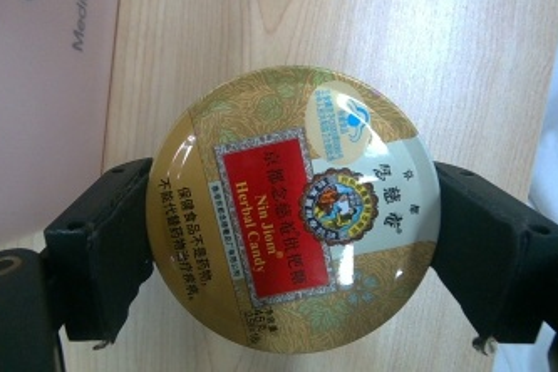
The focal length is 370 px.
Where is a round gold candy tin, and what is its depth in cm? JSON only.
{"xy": [294, 196], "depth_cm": 8.3}
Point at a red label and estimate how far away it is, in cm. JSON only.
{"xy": [267, 173], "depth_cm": 8.3}
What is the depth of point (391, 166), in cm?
8.3
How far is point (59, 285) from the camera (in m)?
0.068
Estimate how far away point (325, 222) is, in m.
0.084
